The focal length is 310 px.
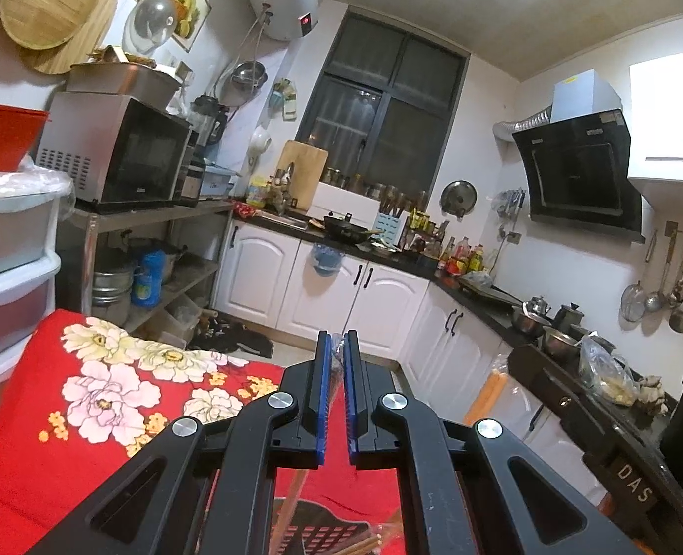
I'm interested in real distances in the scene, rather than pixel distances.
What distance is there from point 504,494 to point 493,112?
286.6cm

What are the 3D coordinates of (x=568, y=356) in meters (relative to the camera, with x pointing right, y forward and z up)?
(0.725, 0.756, -0.256)

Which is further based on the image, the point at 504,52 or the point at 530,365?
the point at 504,52

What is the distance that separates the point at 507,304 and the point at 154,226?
1.903 metres

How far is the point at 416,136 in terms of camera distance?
2.264 metres

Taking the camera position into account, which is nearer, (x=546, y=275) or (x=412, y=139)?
(x=546, y=275)

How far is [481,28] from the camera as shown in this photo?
1.622 meters

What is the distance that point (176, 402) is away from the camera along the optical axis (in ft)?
1.326

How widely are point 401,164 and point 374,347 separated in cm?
142.7

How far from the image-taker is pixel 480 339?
120.3cm

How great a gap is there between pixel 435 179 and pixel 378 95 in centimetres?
84.8

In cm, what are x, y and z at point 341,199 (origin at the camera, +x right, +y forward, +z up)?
(0.3, 223.6, 57.9)

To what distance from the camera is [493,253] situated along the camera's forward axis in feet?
6.868

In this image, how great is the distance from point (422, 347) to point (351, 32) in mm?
2564

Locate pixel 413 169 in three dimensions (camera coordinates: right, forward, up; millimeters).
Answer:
(579, 2307, 867)

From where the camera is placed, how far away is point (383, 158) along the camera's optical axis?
7.536 feet

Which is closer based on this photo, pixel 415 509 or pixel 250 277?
pixel 415 509

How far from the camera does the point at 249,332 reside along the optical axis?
6.004 feet

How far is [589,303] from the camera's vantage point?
1133mm

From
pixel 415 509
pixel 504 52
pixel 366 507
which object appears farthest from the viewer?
pixel 504 52

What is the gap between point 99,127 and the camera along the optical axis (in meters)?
0.476

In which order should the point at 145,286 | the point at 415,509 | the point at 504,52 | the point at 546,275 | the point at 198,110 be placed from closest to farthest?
the point at 415,509 < the point at 145,286 < the point at 198,110 < the point at 546,275 < the point at 504,52

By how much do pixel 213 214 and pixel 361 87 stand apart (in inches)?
63.25
